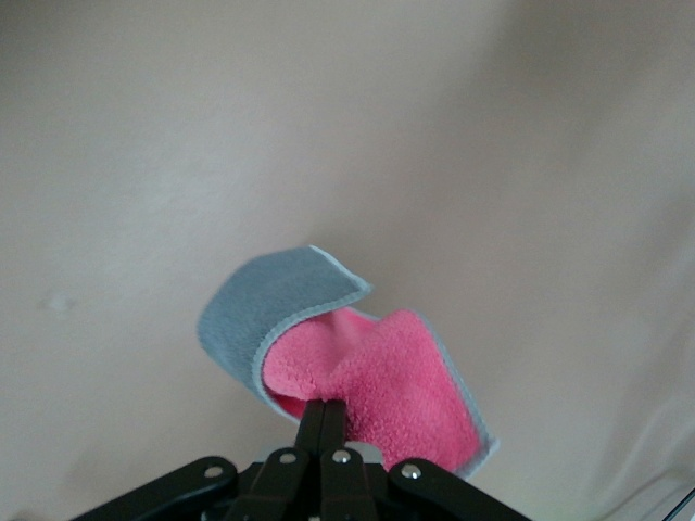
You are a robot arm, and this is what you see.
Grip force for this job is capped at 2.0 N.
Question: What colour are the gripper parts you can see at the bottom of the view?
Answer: They are mostly black.

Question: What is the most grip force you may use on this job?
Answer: 2.0 N

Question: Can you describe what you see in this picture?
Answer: A fluffy pink and greyish-blue cloth is at the tip of my gripper, in front of a plain pale surface.

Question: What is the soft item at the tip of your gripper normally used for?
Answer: It is normally used for wiping and cleaning surfaces.

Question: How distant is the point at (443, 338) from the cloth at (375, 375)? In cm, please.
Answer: Roughly 39.3cm in a straight line.

